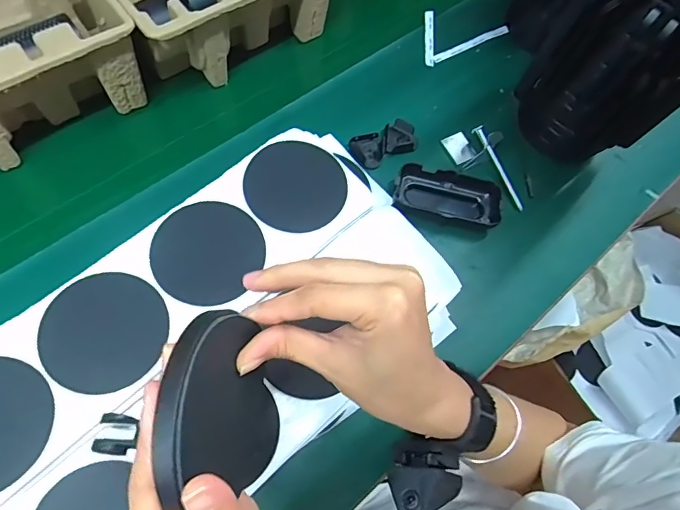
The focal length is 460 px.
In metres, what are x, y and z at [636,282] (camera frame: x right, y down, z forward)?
(0.566, 0.052, 0.883)

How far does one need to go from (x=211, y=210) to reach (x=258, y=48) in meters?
0.251

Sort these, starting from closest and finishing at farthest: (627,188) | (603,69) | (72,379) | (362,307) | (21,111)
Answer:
1. (362,307)
2. (72,379)
3. (603,69)
4. (21,111)
5. (627,188)

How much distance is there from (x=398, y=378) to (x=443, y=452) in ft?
0.320

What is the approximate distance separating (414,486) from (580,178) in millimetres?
416

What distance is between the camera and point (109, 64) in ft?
1.432

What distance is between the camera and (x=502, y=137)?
20.02 inches

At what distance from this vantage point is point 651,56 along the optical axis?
37.5 centimetres

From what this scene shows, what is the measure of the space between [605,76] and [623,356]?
75.8 cm

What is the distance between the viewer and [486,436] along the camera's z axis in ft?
1.001

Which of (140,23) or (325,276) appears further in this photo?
(140,23)

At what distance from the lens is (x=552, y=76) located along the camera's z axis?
461 millimetres

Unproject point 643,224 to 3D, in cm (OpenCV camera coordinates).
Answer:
(67.8, -6.8, 103.5)

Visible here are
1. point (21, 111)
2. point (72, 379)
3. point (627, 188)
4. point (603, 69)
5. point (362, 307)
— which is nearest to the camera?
point (362, 307)

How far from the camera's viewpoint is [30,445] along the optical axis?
0.329 m

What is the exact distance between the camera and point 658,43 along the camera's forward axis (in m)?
0.363

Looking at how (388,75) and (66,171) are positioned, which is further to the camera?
(388,75)

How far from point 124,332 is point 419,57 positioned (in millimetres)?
460

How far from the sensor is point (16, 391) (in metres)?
0.341

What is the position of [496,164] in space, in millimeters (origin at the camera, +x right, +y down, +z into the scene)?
(171, -99, 508)

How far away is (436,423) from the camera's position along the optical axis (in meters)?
0.276

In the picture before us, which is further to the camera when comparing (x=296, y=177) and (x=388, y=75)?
(x=388, y=75)

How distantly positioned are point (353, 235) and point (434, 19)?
0.344 metres
